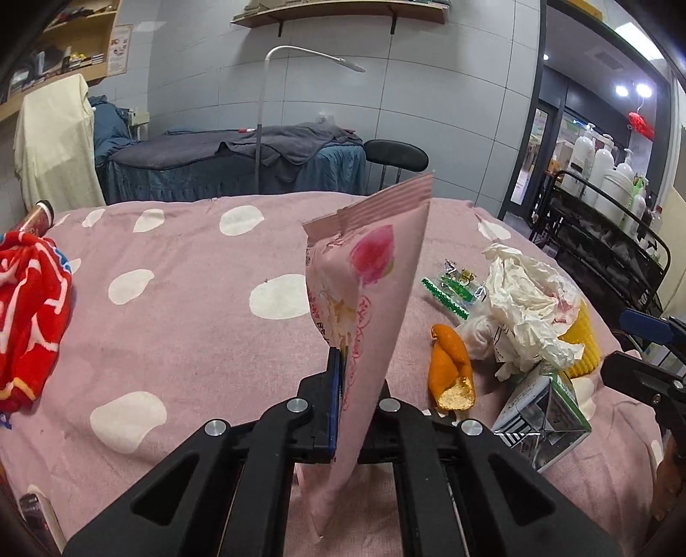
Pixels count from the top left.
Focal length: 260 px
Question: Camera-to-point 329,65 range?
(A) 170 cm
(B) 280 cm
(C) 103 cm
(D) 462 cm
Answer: C

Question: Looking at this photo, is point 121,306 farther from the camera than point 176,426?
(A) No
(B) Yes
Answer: B

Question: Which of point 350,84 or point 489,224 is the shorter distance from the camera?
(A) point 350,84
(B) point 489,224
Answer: B

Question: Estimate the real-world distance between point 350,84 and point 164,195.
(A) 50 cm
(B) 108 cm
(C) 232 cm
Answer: B

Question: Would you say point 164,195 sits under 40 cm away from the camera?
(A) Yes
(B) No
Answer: B

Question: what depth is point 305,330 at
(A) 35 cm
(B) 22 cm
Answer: B

